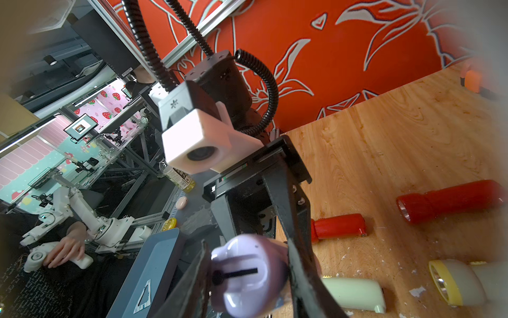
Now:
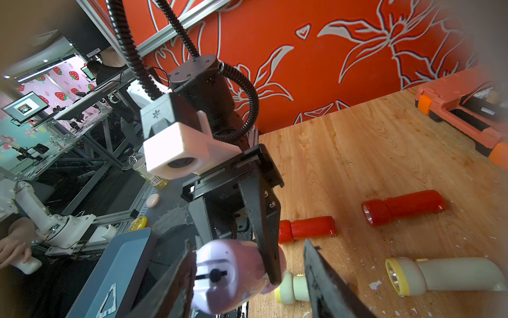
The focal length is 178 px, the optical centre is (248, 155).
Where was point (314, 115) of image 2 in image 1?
[338, 109]
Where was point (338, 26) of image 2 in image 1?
[358, 10]
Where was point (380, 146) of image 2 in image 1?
[417, 134]
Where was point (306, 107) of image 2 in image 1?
[329, 100]
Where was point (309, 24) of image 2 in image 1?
[325, 13]
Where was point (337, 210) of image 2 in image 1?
[367, 207]
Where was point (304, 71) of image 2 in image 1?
[324, 63]
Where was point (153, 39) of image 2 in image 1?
[174, 51]
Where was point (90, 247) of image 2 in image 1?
[130, 246]
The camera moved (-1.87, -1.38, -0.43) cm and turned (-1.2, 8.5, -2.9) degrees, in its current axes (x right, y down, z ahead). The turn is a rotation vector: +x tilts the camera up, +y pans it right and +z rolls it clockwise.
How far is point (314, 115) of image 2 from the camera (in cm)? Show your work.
In image 1: (338, 109)
Lens distortion: small
Corrected for the turn = (338, 109) rotated by (1.2, -8.5, 2.9) degrees = (309, 112)
Parallax in x = 309 - 314 = -5 px, too small to triangulate
Depth ≈ 69.8 cm
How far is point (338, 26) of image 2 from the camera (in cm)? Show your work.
In image 1: (358, 10)
Lens distortion: small, but non-square pixels can throw off triangulation
Depth ≈ 51.9 cm
